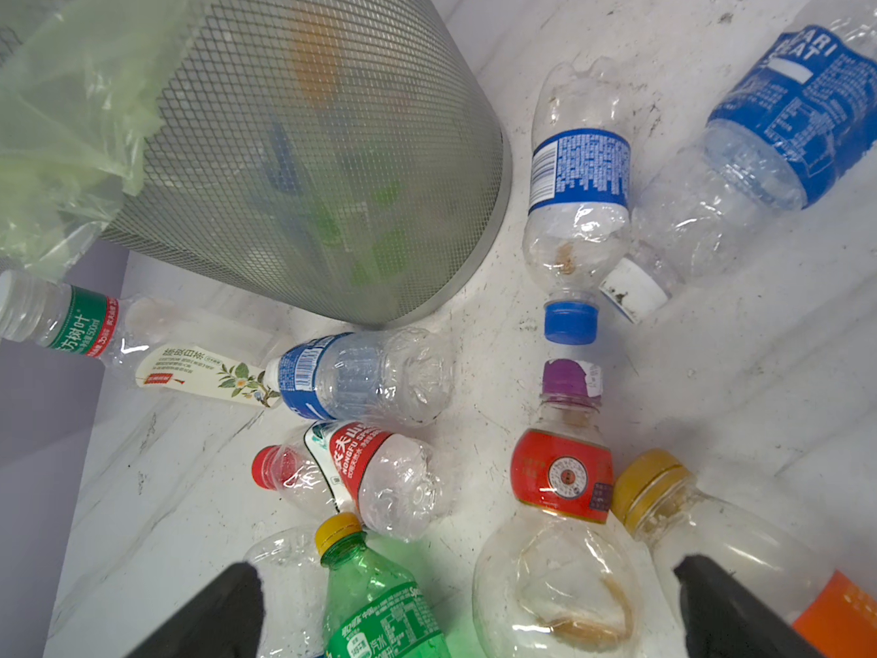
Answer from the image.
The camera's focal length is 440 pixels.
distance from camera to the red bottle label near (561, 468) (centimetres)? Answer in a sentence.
I'd estimate 20.8 centimetres.
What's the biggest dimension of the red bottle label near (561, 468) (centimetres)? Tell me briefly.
Around 4.9 centimetres, longest side.
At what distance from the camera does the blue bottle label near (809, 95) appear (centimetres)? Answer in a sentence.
It's about 18.9 centimetres away.
